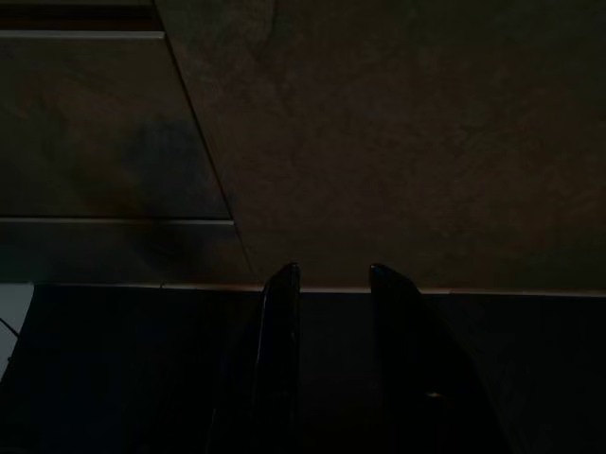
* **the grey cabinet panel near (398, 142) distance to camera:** 0.334 m
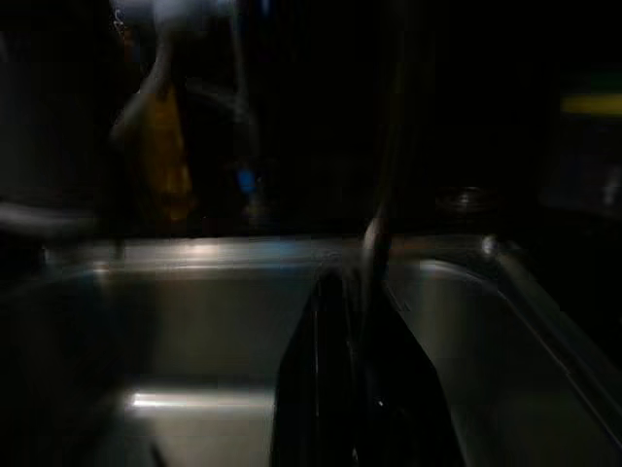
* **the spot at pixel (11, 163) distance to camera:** 0.404 m
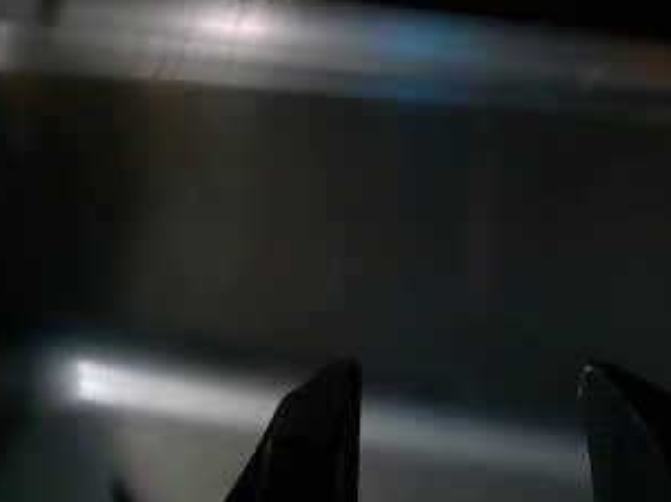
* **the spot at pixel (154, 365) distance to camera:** 0.473 m
